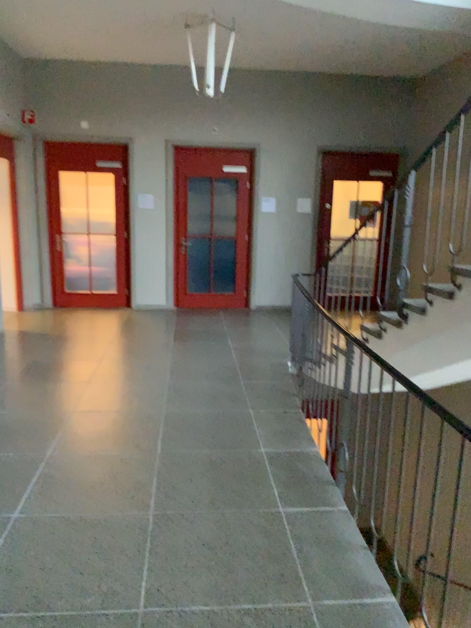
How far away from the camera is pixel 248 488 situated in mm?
2939

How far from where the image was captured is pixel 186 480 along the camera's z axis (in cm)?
299

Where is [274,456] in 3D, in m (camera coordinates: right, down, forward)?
(0.26, 0.95, 3.32)

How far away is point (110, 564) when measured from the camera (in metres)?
2.29

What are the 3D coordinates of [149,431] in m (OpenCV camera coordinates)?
(-0.59, 0.86, 3.59)

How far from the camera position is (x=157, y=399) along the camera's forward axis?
4.14 meters

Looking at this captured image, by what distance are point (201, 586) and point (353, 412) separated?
1.13m

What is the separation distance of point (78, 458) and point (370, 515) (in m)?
1.78

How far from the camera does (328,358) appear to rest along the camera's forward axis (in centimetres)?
323

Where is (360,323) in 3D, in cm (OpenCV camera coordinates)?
(97, 13, 402)

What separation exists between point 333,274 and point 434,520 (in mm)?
3087

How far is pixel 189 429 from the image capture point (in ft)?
12.0

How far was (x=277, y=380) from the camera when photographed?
15.3 ft

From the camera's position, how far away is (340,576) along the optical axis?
2.27 meters

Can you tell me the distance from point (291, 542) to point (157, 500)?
76 cm

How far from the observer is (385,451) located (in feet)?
7.56

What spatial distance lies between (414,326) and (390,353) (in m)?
0.35

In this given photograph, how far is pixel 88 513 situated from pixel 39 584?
0.51 metres
